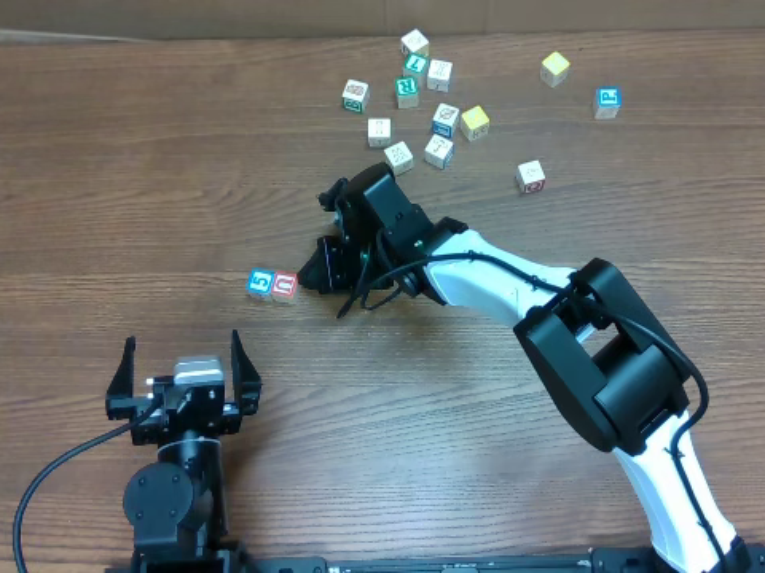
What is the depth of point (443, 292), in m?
0.703
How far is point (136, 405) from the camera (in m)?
0.675
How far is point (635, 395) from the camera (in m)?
0.544
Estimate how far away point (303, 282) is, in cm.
92.1
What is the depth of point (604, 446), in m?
0.557
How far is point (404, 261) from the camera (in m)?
0.735
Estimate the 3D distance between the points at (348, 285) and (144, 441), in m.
0.276
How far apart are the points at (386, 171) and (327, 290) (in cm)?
16.4
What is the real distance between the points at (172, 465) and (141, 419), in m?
0.095
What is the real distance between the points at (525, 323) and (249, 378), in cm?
31.1
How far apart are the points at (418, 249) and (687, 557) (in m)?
0.377
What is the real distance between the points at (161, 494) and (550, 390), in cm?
32.4
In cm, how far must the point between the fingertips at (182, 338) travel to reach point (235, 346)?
5.6
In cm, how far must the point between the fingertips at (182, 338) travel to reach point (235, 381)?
7.0
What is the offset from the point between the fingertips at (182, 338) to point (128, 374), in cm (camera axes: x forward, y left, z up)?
-5.9, 3.2, -3.1
